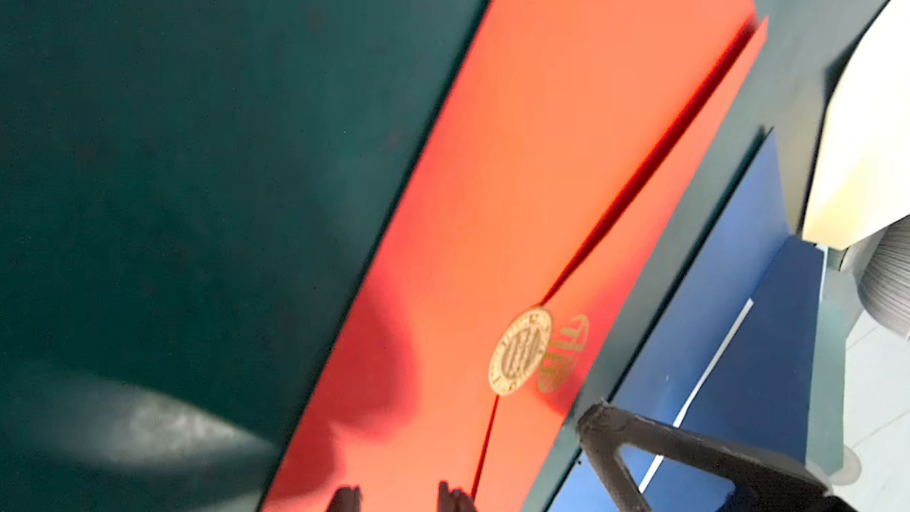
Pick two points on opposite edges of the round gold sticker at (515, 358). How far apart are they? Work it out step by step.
Physical span: about 2.5 cm
Edges: (496, 392), (544, 308)
Span in the image = sqrt((544 - 496)^2 + (392 - 308)^2) = 97 px
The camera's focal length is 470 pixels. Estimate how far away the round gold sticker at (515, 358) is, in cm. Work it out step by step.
Depth = focal length * physical span / span in the image = 470 * 2.5 / 97 = 12.1 cm
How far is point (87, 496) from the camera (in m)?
0.070
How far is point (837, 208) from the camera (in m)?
0.276
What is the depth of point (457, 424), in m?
0.122
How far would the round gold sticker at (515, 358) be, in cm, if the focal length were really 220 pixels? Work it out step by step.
Depth = focal length * physical span / span in the image = 220 * 2.5 / 97 = 5.7 cm
